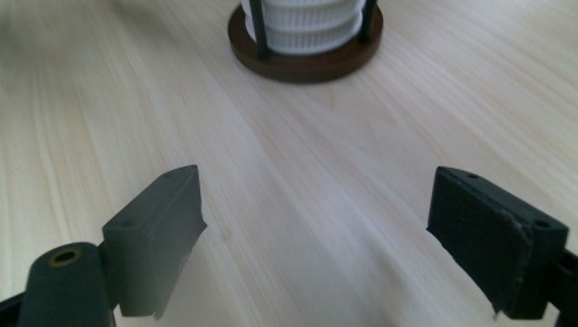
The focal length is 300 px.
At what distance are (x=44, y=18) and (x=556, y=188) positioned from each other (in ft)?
1.22

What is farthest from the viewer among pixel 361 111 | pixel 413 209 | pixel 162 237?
pixel 361 111

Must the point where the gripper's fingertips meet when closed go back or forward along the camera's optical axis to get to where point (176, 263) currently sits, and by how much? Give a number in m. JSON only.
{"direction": "back", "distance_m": 0.034}

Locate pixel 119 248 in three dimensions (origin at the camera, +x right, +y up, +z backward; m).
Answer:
(-0.036, -0.018, -0.063)

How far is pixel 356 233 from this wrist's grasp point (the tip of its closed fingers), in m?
0.04

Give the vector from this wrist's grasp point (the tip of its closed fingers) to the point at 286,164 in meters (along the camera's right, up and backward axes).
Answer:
(-0.010, 0.006, -0.045)

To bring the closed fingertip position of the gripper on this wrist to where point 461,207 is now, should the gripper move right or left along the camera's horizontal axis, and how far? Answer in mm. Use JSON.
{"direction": "right", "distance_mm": 40}

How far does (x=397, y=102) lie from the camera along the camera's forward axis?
0.581ft

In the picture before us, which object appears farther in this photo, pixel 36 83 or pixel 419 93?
pixel 36 83

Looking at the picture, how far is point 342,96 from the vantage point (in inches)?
7.14

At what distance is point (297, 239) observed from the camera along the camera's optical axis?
0.14 meters

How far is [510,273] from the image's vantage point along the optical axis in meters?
0.07

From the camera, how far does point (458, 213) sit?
0.08 metres

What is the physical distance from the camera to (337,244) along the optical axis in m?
0.13

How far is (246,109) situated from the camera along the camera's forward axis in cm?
17.9

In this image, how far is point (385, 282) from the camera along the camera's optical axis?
0.12m

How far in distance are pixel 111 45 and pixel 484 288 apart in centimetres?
26.2

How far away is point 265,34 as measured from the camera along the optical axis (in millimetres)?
175

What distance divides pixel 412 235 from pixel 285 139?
80 mm

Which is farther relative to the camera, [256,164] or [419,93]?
[419,93]

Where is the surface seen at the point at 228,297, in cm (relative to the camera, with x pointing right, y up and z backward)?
(-2.5, -5.7, -12.4)

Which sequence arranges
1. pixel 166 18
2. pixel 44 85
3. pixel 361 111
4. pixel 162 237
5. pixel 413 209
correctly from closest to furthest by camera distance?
1. pixel 162 237
2. pixel 413 209
3. pixel 361 111
4. pixel 44 85
5. pixel 166 18

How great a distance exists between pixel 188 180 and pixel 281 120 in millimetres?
95

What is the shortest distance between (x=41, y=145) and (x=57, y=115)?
0.02 metres

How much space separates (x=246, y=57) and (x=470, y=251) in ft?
0.54

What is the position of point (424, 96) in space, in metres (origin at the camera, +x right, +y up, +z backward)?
(0.082, 0.041, -0.179)

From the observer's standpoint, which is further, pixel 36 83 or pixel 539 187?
pixel 36 83
